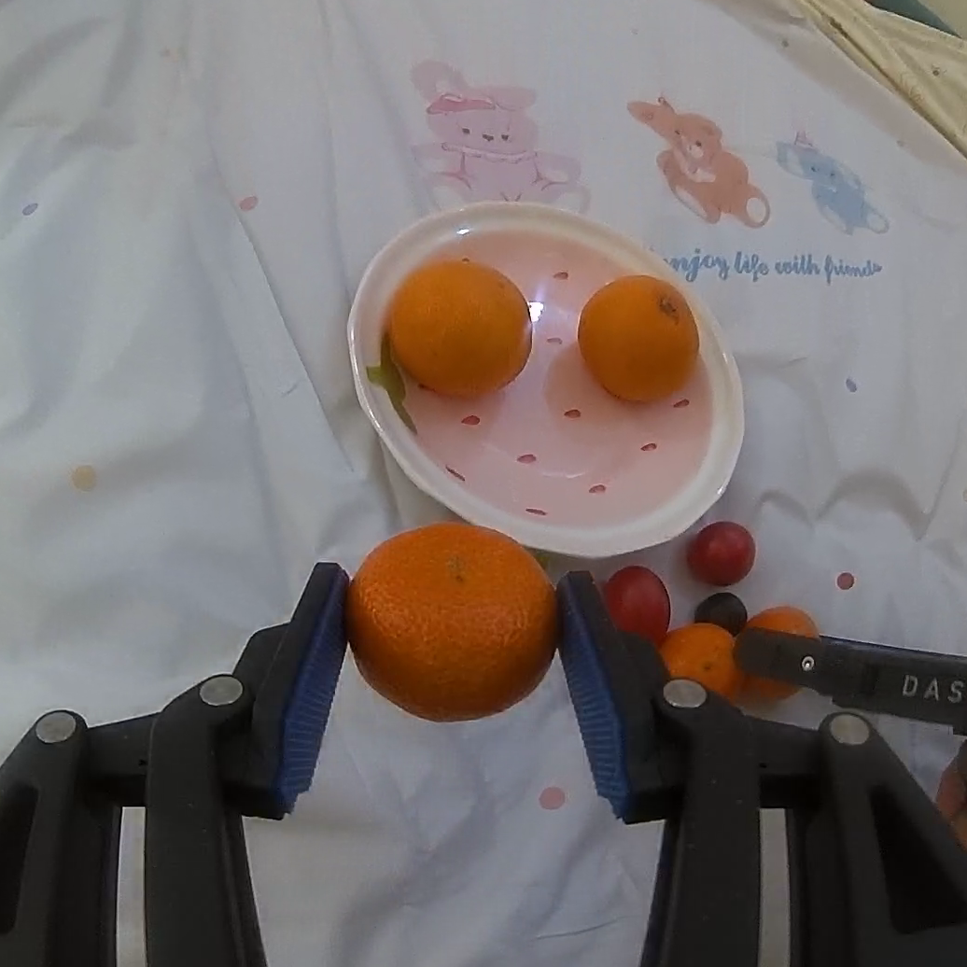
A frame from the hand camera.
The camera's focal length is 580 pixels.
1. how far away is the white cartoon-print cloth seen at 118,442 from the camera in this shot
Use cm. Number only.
20
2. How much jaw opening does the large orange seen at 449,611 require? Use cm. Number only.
4
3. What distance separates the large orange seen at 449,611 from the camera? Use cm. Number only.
10
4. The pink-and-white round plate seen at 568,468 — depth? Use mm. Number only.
266
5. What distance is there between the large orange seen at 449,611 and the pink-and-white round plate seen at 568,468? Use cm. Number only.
17
